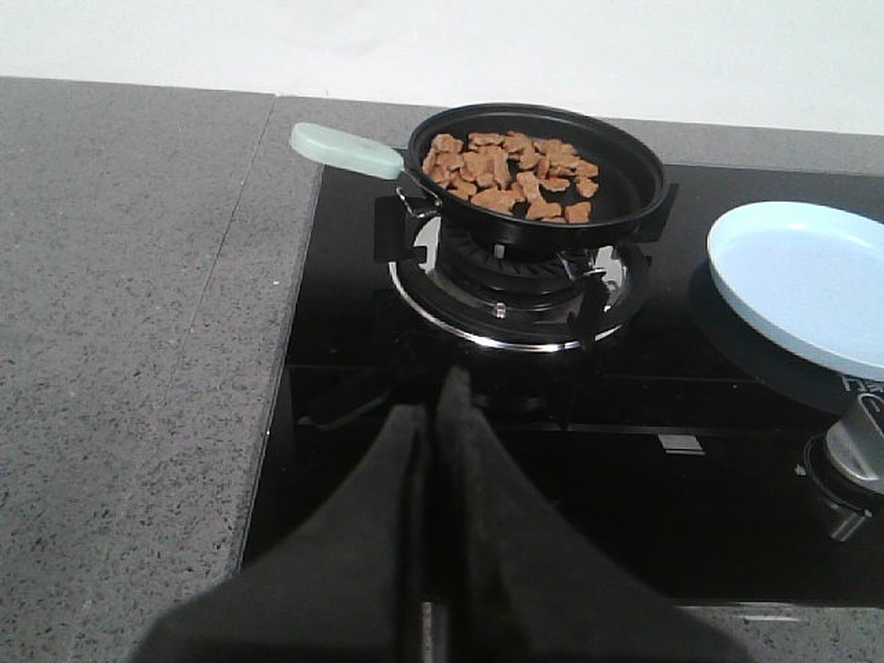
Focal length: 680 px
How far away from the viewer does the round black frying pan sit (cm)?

45.6 cm

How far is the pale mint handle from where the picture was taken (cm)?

36.1 cm

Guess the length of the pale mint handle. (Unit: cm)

6.3 cm

